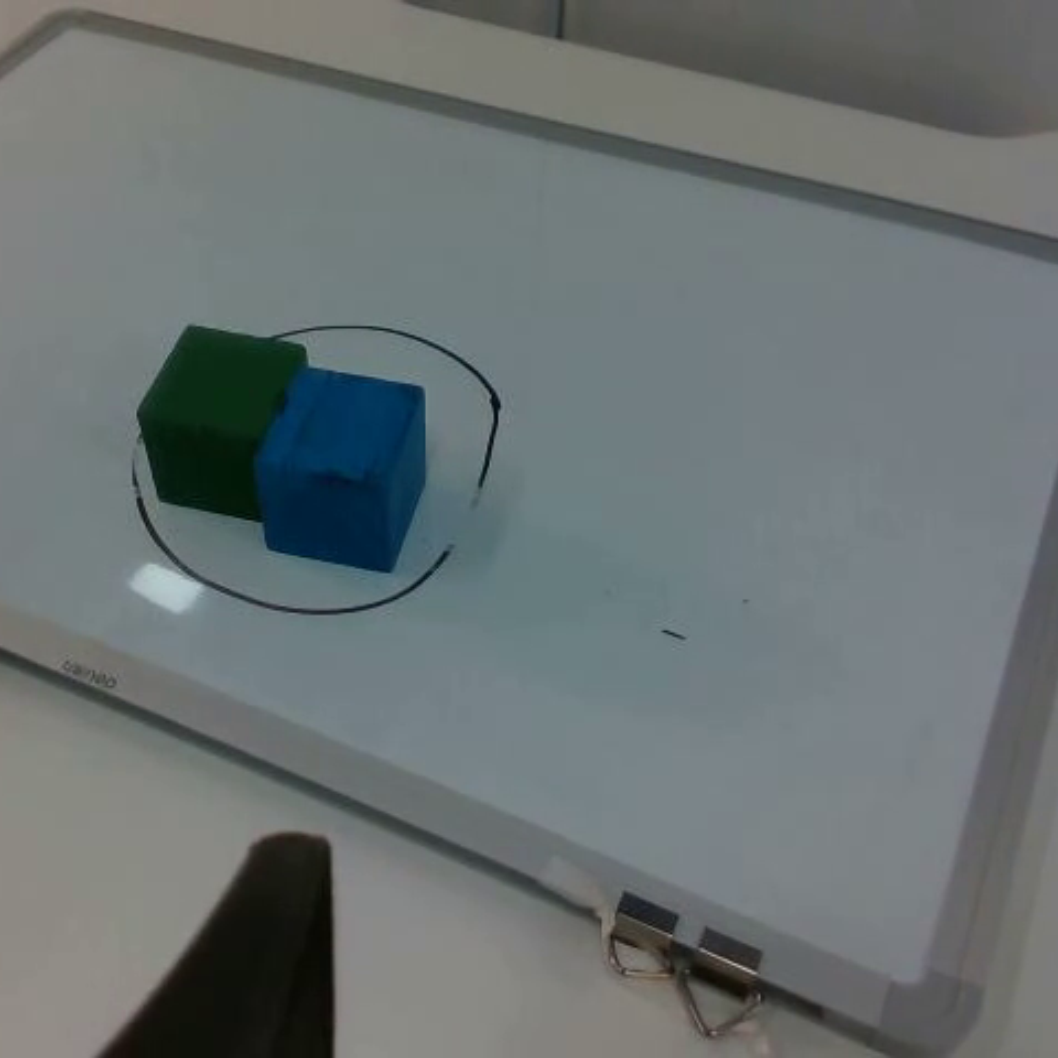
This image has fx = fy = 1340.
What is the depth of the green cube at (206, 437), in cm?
50.4
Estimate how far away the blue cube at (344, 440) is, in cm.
48.0
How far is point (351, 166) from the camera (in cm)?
65.9
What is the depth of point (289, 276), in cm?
60.4
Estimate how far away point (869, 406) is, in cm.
53.5
